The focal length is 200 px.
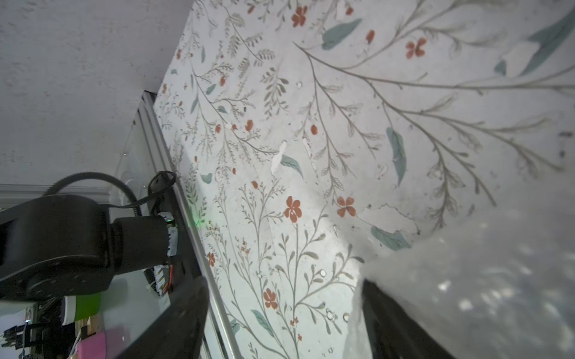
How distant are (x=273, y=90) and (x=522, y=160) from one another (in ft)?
0.58

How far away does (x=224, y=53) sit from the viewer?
0.844ft

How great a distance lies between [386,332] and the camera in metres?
0.07

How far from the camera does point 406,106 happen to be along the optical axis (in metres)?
0.13

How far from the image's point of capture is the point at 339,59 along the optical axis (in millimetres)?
157

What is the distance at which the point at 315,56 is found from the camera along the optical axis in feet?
0.56

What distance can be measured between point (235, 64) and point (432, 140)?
218 millimetres

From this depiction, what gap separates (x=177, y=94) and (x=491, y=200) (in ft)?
1.28

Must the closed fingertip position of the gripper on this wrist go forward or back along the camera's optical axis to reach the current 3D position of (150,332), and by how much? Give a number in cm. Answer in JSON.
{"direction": "back", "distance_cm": 3.2}

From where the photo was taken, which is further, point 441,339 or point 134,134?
point 134,134

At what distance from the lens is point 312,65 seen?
0.17 m

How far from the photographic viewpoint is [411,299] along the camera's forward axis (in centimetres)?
11.3

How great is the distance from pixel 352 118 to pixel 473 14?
78mm

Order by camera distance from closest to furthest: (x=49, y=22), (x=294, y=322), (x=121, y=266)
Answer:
(x=294, y=322) < (x=121, y=266) < (x=49, y=22)

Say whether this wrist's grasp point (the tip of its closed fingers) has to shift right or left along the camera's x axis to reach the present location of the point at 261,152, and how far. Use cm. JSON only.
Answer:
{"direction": "left", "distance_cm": 2.4}

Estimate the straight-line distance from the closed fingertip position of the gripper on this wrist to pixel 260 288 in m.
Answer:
0.10

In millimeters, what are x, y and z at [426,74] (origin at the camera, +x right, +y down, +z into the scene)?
(85, -57, 120)

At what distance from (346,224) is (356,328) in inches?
2.45

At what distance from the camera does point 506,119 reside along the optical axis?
98 mm

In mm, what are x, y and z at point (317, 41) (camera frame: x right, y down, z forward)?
(28, -107, 171)

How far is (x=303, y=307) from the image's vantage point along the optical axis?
0.16m

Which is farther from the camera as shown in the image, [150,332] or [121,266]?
[121,266]

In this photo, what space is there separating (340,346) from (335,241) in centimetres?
6.6

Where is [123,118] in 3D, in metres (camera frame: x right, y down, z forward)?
(-0.365, -0.121, 0.452)

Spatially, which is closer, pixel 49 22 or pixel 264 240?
pixel 264 240

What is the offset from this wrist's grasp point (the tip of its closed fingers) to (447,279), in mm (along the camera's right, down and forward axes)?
(84, 0, 9)

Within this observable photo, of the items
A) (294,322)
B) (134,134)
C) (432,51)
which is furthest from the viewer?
(134,134)
